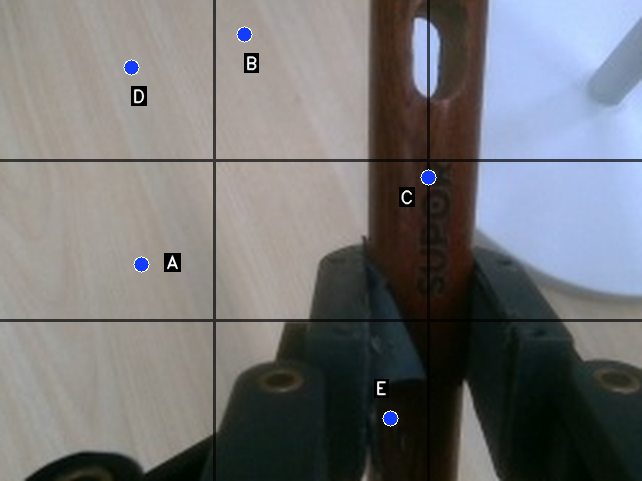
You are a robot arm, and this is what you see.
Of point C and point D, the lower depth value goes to point C.
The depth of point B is 275 mm.
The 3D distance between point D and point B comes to 55 mm.
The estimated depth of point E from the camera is 94 mm.
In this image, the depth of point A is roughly 238 mm.
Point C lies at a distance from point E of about 41 mm.
